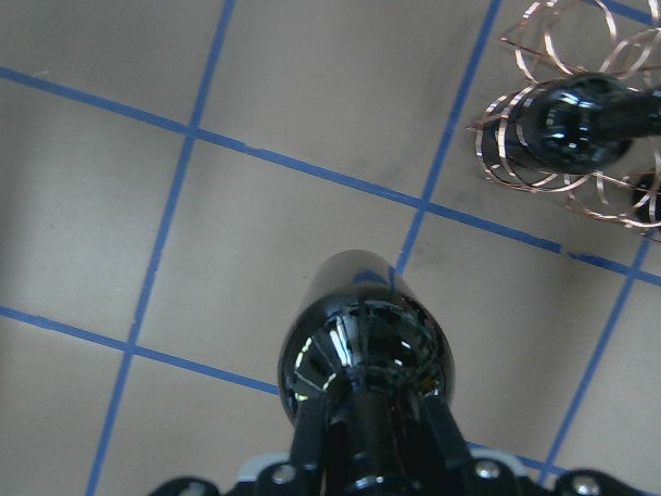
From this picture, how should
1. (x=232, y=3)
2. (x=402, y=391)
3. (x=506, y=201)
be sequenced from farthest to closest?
(x=506, y=201) > (x=232, y=3) > (x=402, y=391)

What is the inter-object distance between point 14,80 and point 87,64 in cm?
7.4

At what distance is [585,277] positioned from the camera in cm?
52.6

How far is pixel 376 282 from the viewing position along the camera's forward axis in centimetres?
22.7

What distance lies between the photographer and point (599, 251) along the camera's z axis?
521 millimetres

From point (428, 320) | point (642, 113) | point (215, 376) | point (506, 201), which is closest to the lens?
point (428, 320)

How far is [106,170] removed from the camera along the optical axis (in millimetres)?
508

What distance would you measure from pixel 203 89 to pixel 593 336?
48.2 centimetres

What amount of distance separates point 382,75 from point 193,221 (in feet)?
0.789

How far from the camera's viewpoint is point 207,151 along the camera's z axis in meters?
0.504

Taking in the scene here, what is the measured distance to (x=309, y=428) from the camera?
0.453ft

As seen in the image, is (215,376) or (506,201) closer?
(506,201)

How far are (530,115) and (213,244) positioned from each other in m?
0.325

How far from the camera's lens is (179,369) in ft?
1.792

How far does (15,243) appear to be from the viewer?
522mm

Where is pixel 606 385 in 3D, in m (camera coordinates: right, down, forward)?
(0.303, 0.152, 0.548)

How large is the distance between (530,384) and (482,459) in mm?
481

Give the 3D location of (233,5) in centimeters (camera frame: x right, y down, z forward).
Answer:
(-9.3, -23.2, 47.9)

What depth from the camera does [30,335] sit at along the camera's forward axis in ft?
1.770

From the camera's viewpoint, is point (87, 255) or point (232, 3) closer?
point (232, 3)

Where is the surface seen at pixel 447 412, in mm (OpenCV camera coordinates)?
(33, 46, 141)

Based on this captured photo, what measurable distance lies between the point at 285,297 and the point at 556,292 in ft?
0.940

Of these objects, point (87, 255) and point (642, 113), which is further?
point (87, 255)
